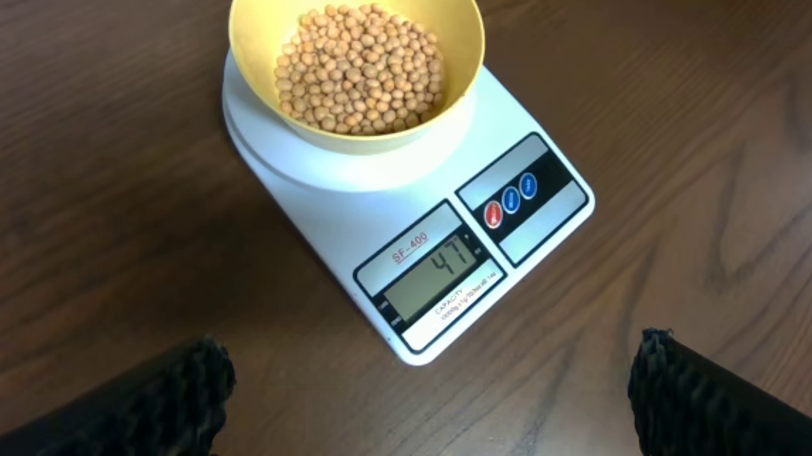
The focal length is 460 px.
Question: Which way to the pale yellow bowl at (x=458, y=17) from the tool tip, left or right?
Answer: right

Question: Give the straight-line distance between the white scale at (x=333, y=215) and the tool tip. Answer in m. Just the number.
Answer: 0.165

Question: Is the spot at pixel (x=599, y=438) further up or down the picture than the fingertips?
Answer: down

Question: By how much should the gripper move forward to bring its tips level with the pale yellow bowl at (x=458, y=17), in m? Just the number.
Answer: 0.195

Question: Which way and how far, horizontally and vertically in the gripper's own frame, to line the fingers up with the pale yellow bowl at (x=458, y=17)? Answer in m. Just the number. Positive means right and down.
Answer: (0.012, -0.053)

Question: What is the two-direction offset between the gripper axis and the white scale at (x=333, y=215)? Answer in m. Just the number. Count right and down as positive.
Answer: (-0.055, 0.044)

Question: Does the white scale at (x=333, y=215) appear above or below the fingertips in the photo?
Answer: above

